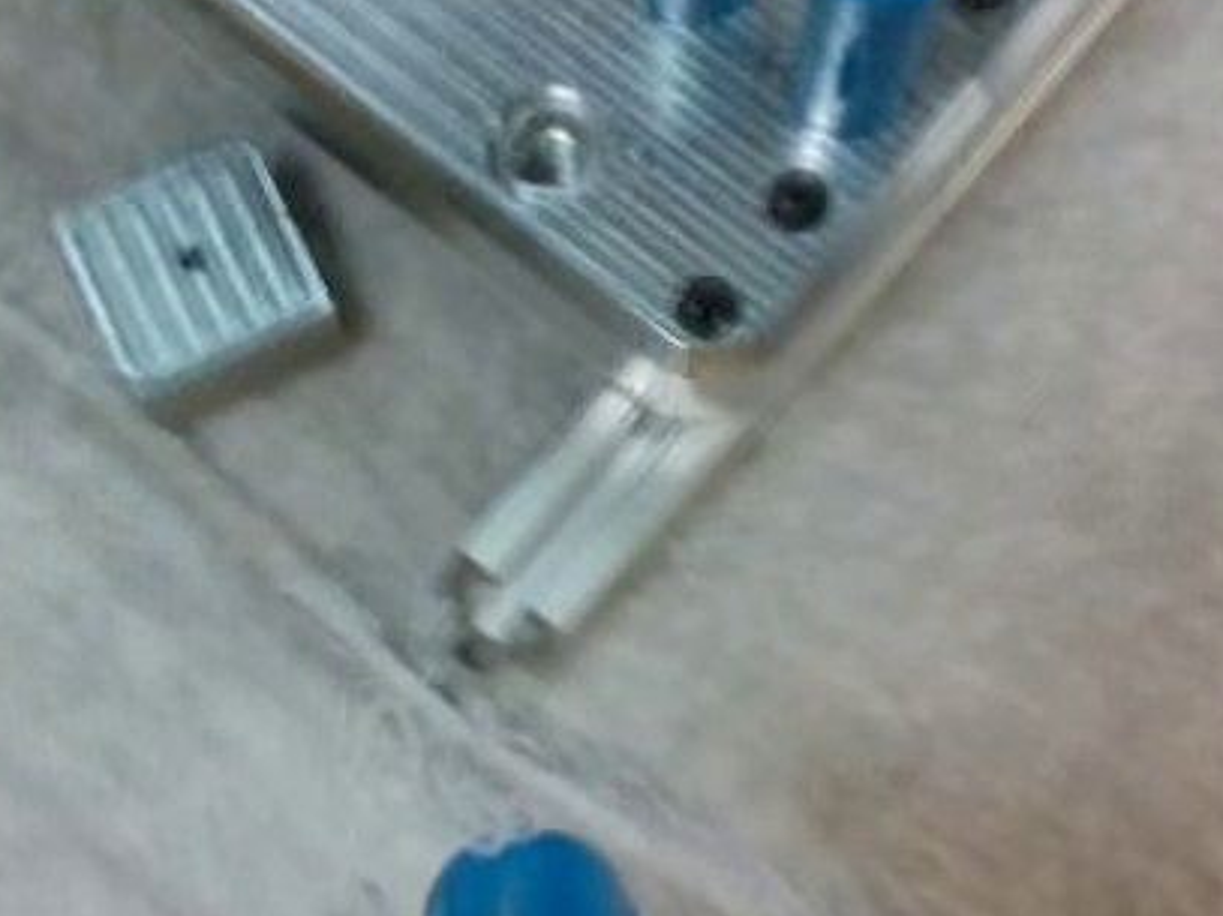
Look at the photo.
Grasp planning: width of the metal fixture at 205,292 in cm? Answer: 4 cm.
Depth reading at the metal fixture at 205,292 in cm? Answer: 32 cm.
